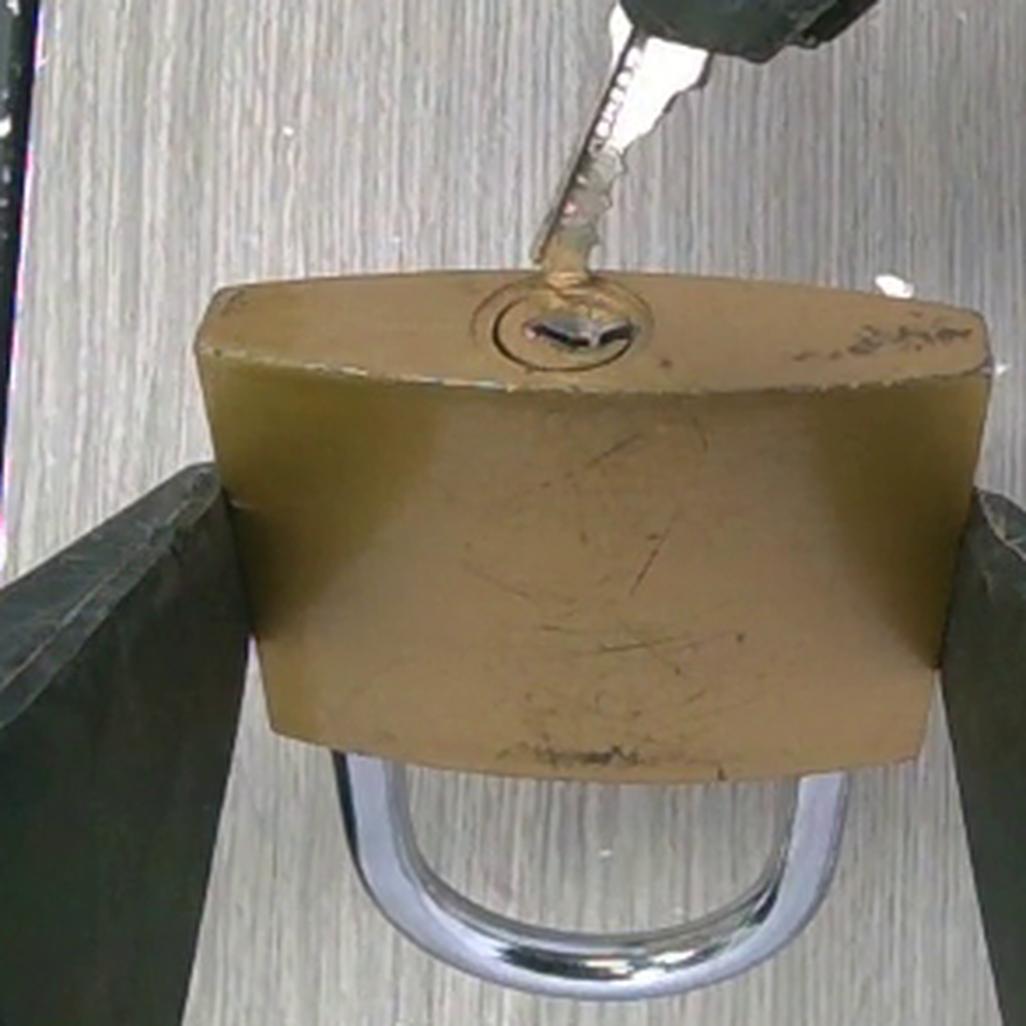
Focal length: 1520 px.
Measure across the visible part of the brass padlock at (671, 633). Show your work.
Actual span ≈ 6.4 cm
Edges: (257, 633), (936, 633)
Span in pixels = 936 - 257 = 679 px
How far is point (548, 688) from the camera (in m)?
0.141
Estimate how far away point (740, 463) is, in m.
0.126
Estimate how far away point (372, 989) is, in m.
0.316
